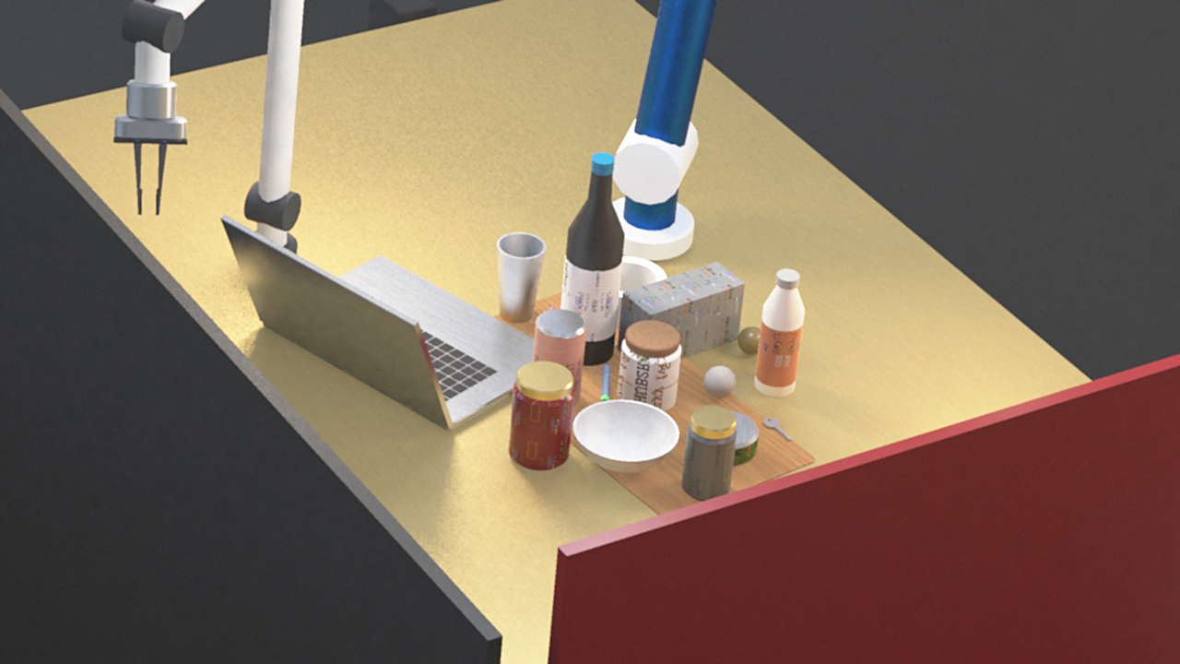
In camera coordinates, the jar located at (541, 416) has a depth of 4.9 metres.
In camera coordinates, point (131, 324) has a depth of 5.1 metres.
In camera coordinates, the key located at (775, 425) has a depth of 5.1 metres.
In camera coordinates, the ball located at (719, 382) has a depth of 5.1 metres.
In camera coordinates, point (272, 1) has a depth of 5.1 metres.
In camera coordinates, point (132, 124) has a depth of 4.9 metres.
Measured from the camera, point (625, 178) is 5.4 metres away.
